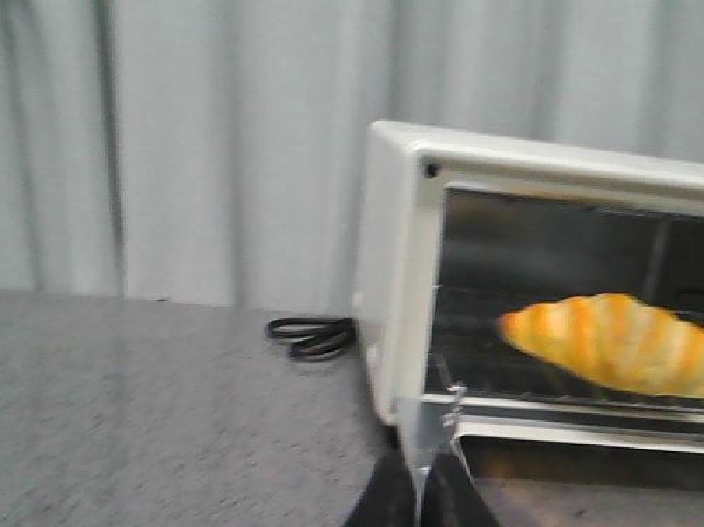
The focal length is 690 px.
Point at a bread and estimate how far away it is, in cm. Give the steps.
Position in the image: (619, 342)
Edge pixels: (615, 388), (647, 306)
Span in the image = √((647 - 615)² + (388 - 306)²) = 88 px
True span ≈ 5.6 cm
Distance = focal length × true span / span in the image = 690 × 5.6 / 88 = 43.9 cm
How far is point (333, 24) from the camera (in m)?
0.647
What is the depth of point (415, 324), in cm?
42.1
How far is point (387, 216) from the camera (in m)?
0.443
